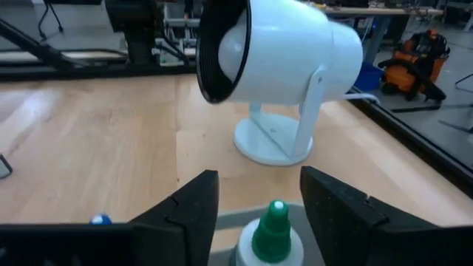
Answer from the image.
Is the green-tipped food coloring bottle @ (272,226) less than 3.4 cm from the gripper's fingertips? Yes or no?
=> Yes
